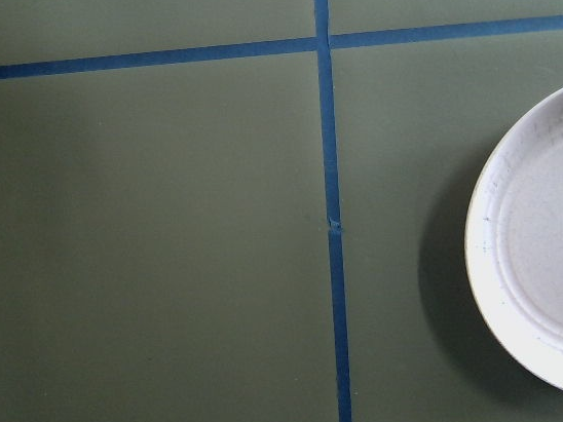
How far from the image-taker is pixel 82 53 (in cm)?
35.5

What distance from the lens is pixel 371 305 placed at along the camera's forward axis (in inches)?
14.28

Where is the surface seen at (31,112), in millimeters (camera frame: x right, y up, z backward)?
(-192, 76, -361)

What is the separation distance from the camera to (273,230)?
1.183ft

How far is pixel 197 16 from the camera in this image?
34.8 centimetres

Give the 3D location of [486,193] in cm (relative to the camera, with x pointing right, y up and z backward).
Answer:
(14.3, 1.2, -33.7)

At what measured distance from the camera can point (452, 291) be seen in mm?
360

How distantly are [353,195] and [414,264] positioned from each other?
0.068 metres

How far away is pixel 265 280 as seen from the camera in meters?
0.364

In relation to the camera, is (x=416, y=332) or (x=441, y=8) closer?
(x=441, y=8)

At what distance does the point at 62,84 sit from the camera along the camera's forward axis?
35.8 centimetres

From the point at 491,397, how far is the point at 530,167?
174 mm

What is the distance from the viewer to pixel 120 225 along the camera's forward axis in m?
0.365

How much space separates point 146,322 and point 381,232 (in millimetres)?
194

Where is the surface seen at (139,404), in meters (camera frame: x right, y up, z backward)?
(-0.112, -0.153, -0.377)

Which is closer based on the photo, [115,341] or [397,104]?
[397,104]

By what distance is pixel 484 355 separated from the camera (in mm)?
364

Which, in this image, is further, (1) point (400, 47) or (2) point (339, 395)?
(2) point (339, 395)

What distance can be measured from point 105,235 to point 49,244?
1.79 inches

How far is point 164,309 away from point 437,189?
0.225 m

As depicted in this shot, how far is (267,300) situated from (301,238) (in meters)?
0.054
